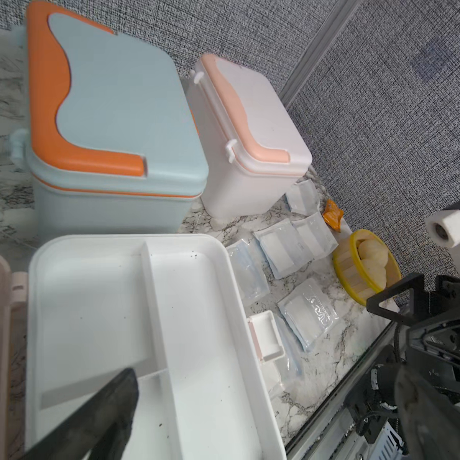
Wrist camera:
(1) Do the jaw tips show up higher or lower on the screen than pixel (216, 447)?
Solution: higher
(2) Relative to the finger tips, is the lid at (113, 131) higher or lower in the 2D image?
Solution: higher
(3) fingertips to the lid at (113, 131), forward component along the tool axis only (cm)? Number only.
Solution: 18.3
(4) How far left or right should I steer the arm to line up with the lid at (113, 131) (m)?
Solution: left 0.132
